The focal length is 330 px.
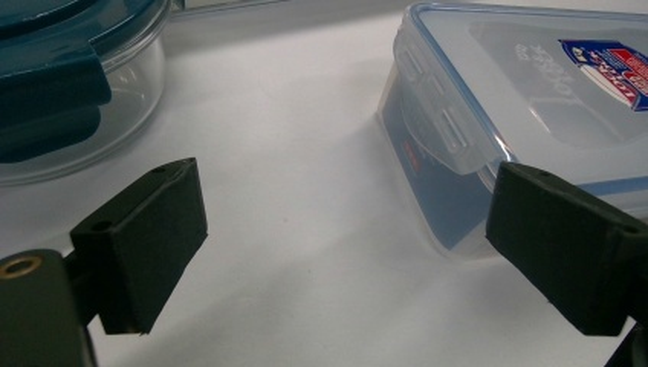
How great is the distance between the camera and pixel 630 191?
0.12 metres

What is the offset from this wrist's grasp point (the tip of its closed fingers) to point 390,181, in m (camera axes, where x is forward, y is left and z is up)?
(0.073, -0.027, 0.003)

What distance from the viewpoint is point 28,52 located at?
0.351ft

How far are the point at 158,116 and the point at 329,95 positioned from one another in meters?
0.10

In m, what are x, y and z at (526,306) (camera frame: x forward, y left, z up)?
(0.155, -0.095, -0.058)

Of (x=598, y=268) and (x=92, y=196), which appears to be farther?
(x=92, y=196)

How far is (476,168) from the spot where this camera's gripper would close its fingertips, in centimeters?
5.3

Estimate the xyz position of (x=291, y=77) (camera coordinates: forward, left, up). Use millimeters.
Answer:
(221, 22, 71)

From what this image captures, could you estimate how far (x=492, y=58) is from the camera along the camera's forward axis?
160 mm

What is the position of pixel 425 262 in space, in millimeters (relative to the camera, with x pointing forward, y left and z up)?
(159, -49, -38)

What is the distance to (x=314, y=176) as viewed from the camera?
17.7 centimetres

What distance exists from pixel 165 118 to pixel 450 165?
0.15 m

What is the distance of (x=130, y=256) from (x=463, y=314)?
13.7cm

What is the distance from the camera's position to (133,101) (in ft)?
0.59

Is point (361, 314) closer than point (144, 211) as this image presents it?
No

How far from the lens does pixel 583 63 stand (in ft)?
0.55

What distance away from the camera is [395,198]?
0.18 metres

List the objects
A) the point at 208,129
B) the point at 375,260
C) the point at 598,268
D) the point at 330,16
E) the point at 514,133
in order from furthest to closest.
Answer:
the point at 330,16 > the point at 208,129 > the point at 375,260 > the point at 514,133 > the point at 598,268

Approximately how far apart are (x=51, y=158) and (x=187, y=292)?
93 mm

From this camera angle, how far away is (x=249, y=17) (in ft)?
0.83

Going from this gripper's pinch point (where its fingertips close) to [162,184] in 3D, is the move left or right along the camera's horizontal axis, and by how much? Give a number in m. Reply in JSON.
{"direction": "left", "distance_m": 0.049}

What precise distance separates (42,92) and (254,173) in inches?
3.49

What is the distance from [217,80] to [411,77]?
0.12 m

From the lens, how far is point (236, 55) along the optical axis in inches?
8.82

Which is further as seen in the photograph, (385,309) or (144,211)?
(385,309)

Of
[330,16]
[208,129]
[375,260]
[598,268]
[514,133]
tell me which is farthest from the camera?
[330,16]

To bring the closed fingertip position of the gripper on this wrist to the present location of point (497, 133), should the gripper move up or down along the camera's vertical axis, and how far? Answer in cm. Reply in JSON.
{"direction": "up", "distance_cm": 2.1}
